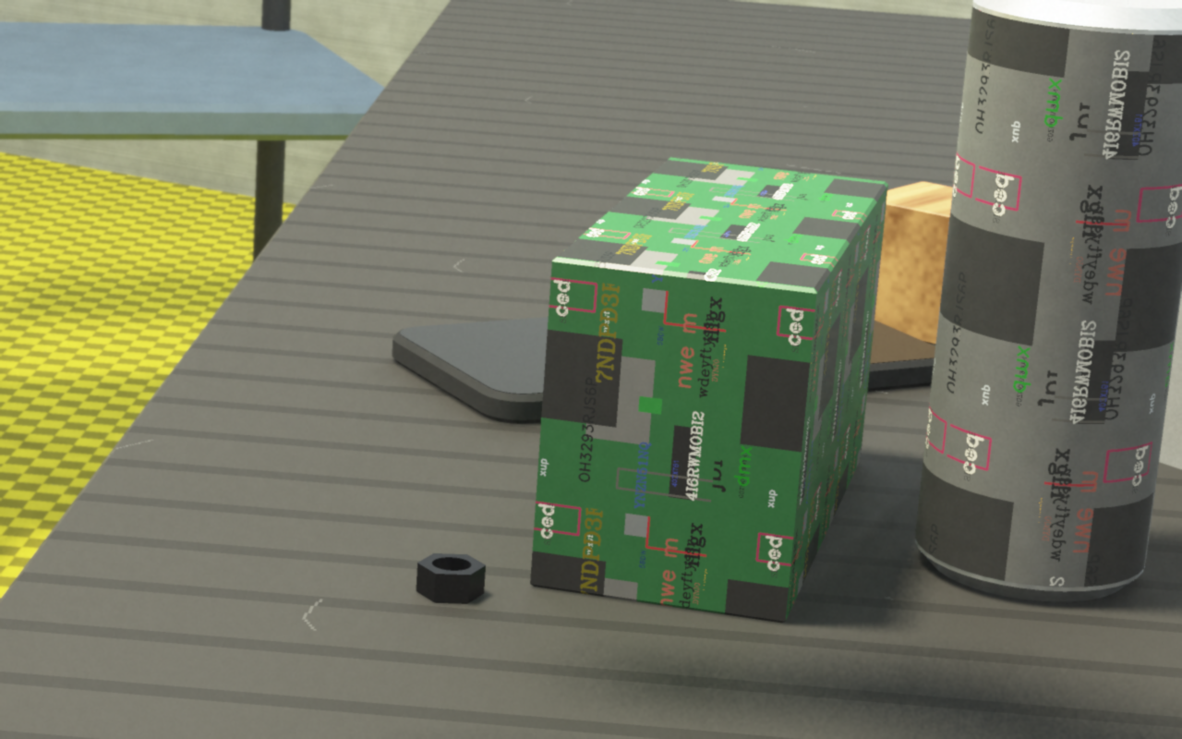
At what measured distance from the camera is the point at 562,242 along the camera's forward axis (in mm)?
916

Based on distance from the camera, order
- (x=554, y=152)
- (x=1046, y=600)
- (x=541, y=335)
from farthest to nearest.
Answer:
1. (x=554, y=152)
2. (x=541, y=335)
3. (x=1046, y=600)

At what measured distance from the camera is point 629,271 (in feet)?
1.850

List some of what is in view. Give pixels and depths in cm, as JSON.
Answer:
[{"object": "nut", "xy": [451, 578], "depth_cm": 57.2}]

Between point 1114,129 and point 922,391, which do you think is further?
point 922,391

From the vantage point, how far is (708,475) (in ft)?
1.874

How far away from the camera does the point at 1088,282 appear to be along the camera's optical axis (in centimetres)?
57.8

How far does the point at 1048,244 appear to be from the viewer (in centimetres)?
57.7

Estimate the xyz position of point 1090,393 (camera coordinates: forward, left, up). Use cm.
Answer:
(58.5, -10.9, -0.5)

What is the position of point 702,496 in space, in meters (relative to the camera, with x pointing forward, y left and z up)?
(0.573, -0.024, -0.027)

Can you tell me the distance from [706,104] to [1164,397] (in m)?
0.621

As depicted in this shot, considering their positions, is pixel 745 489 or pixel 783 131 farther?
pixel 783 131

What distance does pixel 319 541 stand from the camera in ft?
1.988

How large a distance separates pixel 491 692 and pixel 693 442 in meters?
0.076

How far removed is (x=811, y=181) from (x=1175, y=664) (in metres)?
0.162

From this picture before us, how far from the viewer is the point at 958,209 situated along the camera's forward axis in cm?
59.5

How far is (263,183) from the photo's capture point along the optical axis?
102.55 inches

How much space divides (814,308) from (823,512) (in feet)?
0.262
